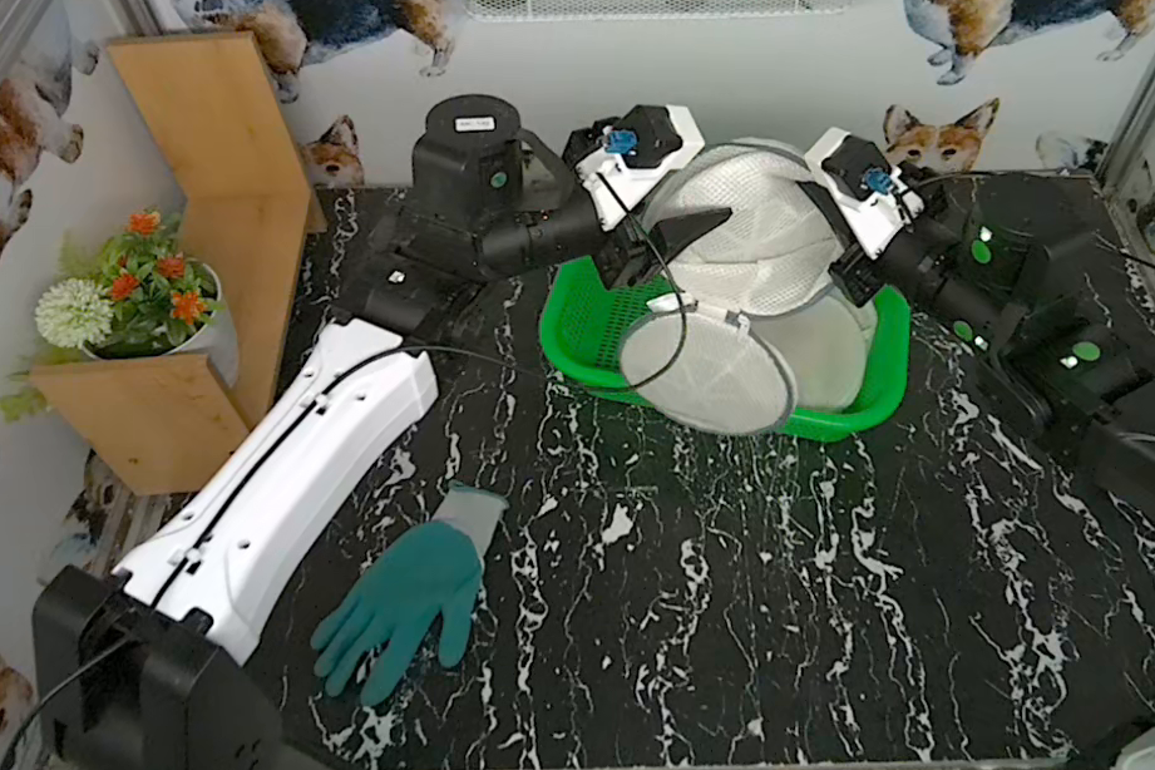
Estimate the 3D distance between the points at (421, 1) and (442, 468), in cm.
52.0
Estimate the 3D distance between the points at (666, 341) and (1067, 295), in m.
0.32
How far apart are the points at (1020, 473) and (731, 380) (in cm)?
38.6
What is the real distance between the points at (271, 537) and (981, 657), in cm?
67.9
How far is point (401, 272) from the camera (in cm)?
56.4
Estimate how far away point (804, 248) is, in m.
0.75
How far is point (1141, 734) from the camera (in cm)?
67.5
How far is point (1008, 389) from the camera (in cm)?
57.1
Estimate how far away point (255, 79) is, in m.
1.00
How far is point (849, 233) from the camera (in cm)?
67.3
